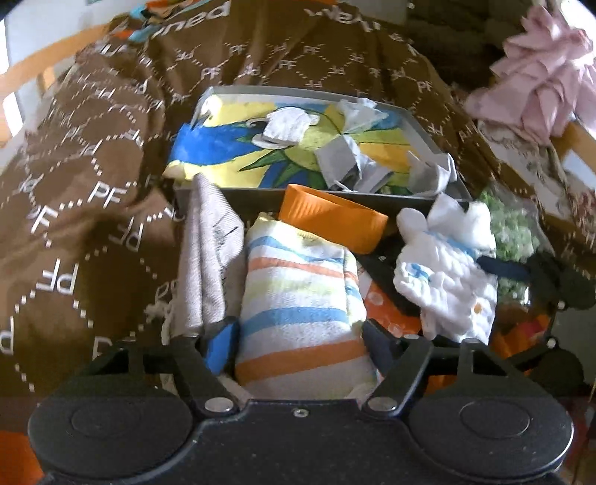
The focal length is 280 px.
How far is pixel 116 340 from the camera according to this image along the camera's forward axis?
6.24 inches

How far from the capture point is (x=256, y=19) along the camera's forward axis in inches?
16.12

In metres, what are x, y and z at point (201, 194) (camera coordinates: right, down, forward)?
(-0.057, -0.036, 0.149)

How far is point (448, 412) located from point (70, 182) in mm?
299

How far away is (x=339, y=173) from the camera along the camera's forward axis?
0.300m

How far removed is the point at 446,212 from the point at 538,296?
13.3 cm

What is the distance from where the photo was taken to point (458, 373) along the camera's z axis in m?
0.068

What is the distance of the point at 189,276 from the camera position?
0.137 m

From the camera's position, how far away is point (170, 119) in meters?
0.345

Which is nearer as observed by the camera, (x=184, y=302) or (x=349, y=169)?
(x=184, y=302)

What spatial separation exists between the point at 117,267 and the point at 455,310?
268 millimetres

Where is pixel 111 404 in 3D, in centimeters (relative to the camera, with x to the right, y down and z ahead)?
(-4.8, 3.7, 5.0)

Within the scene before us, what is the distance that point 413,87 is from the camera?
427mm

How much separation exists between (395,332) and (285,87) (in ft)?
1.314

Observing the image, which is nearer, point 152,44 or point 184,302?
point 184,302

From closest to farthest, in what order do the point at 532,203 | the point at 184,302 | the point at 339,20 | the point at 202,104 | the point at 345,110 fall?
the point at 184,302 → the point at 532,203 → the point at 202,104 → the point at 345,110 → the point at 339,20

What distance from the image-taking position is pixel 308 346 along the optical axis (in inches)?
5.04

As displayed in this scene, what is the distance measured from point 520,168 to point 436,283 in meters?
0.408

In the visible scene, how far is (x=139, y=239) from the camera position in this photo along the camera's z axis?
215 millimetres

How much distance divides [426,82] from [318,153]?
0.299 m

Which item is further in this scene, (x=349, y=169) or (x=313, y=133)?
(x=313, y=133)

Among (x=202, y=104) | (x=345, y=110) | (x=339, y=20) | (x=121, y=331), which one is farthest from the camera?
(x=339, y=20)

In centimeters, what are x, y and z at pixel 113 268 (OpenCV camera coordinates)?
(-15.0, 0.8, 18.5)
